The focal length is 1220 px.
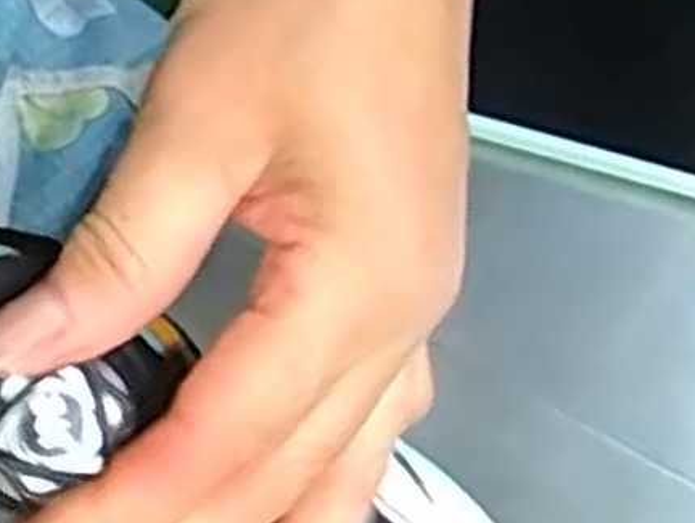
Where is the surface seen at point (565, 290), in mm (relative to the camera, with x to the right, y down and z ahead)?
(62, 8, 342)

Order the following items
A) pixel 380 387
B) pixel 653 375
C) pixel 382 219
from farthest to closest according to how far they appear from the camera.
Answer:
pixel 653 375 > pixel 380 387 > pixel 382 219

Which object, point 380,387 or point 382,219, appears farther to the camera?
point 380,387

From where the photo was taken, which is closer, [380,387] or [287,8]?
[287,8]

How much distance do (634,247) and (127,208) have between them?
18.0 centimetres

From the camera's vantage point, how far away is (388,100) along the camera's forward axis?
0.672 ft

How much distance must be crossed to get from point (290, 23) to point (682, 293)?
0.179 meters

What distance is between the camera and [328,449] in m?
0.224

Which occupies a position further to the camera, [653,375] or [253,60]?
[653,375]

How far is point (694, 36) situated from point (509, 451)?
0.473 ft

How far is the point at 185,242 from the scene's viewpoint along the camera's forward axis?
20.9 cm

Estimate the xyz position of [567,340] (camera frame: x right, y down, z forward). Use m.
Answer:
(0.061, 0.022, 0.338)

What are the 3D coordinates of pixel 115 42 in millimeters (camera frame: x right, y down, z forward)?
(-78, -74, 413)

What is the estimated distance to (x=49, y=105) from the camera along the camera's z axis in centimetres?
39.5

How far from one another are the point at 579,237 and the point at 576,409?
50 millimetres

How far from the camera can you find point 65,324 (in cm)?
20.9

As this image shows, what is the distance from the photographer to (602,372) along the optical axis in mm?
334

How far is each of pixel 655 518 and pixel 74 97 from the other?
0.726 ft

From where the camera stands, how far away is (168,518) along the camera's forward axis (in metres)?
0.213

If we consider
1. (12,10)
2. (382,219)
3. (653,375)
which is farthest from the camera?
(12,10)

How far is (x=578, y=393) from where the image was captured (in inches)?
13.12

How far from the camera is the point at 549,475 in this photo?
0.324 metres

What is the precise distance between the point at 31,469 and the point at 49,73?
0.687 ft
